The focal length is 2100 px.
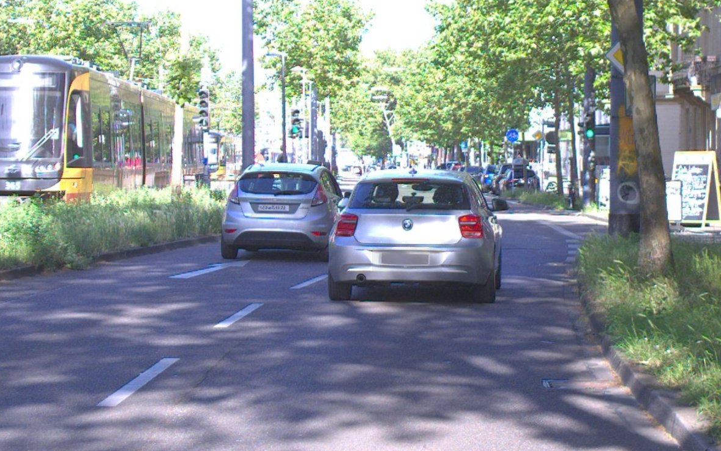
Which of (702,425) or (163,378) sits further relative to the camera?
(163,378)

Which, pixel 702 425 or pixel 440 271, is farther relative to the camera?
pixel 440 271

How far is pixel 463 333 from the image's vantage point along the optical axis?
18515 mm

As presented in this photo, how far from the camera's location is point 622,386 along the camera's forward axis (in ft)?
47.7

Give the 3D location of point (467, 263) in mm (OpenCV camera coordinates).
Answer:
(1079, 378, 21068)

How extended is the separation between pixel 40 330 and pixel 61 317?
1433 mm

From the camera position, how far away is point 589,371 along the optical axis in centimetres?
1553

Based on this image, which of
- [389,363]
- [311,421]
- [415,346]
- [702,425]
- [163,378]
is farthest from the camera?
[415,346]

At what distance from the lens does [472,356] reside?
16.5m

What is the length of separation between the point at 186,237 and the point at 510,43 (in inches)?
987

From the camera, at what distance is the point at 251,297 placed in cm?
2311

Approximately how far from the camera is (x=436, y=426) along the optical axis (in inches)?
486

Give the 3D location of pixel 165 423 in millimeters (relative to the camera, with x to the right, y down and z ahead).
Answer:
(-1142, 1146, 12290)

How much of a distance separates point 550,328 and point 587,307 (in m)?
2.78

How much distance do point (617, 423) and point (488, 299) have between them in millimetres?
10159

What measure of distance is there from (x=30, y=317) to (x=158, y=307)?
1657 millimetres

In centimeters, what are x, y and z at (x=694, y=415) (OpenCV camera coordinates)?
(186, 105, 1173)

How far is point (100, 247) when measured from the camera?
28.2 metres

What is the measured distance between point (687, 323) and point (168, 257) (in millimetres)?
14863

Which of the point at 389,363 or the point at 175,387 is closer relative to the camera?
the point at 175,387

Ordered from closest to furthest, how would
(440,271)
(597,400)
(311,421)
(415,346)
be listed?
(311,421)
(597,400)
(415,346)
(440,271)

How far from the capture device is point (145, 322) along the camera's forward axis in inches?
761

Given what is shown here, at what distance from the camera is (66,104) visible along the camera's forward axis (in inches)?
1981
